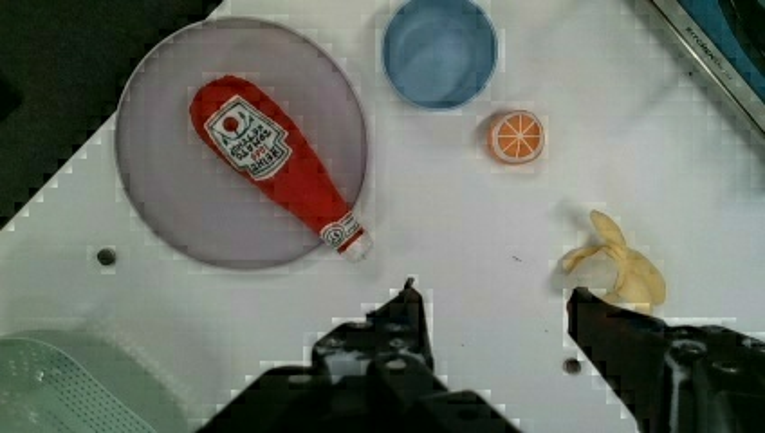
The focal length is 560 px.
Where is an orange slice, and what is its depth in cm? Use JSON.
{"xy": [516, 136], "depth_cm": 54.7}
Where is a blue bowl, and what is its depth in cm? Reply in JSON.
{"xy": [439, 49], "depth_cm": 54.5}
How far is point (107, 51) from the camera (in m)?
1.17
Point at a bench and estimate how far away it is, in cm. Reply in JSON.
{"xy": [470, 235], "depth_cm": 56.2}
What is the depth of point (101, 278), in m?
0.56
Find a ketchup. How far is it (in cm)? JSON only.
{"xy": [278, 168], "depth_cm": 50.6}
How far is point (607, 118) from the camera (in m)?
0.56
